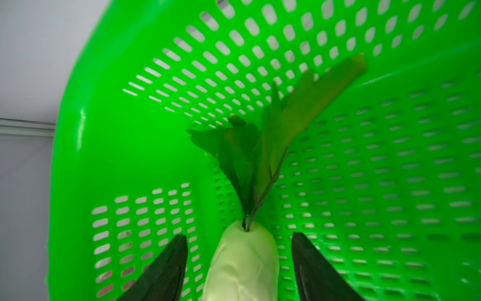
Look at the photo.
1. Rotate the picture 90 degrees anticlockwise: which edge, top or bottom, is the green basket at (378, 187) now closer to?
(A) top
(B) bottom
(A)
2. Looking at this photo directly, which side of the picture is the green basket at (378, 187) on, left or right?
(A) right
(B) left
(A)
